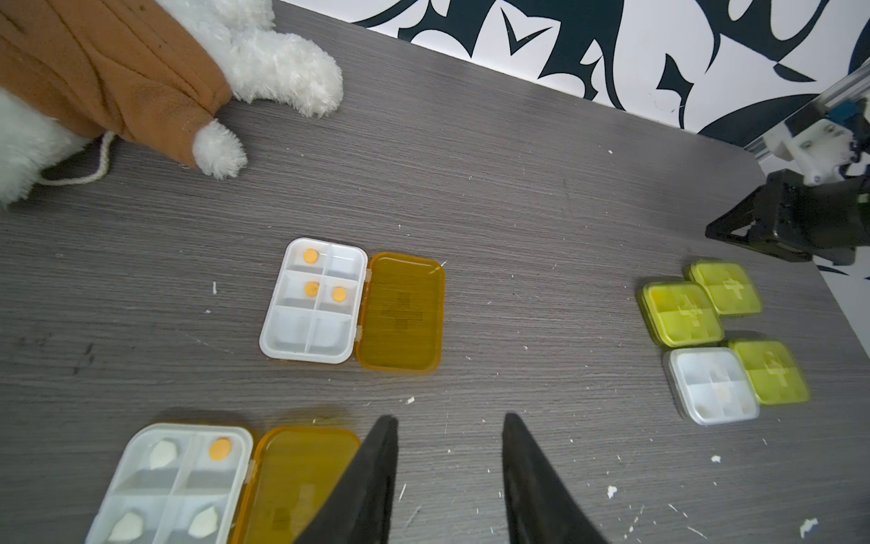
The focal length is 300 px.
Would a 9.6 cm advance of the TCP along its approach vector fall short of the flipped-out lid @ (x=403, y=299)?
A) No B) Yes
B
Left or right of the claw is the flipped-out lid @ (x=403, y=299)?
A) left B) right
A
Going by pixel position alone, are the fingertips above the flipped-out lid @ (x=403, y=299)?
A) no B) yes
A
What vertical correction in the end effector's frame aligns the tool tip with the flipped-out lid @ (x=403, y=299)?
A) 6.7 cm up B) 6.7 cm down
B
